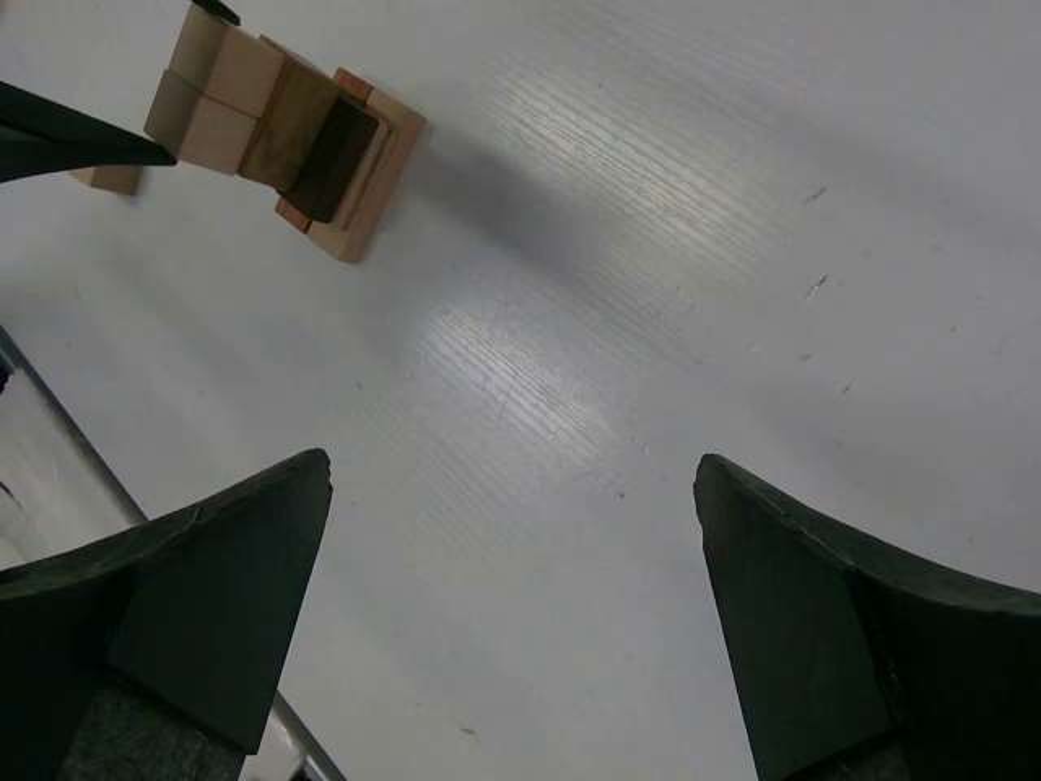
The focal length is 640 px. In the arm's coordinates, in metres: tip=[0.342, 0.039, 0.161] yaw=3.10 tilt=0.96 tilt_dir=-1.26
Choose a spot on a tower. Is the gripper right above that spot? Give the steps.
Tower: pixel (293, 132)
Going straight down, the gripper lands at: (674, 428)
Error right in the image: about -0.167 m
Error up in the image: about 0.138 m
Image right, in the arm's axes = (cos(yaw), sin(yaw)) = (cos(3.10), sin(3.10)) = (-0.999, 0.042)
Image up, in the arm's axes = (-sin(yaw), cos(yaw)) = (-0.042, -0.999)
Move = error right * image right + error up * image up = -0.167 * (-0.999, 0.042) + 0.138 * (-0.042, -0.999) = (0.161, -0.145) m
Target = tip + move = (0.342, 0.039) + (0.161, -0.145) = (0.503, -0.106) m
Distance to move = sqrt(0.161^2 + (-0.145)^2) = 0.217 m
Lined up (within 0.02 m)? 0.217 >= 0.02, so no
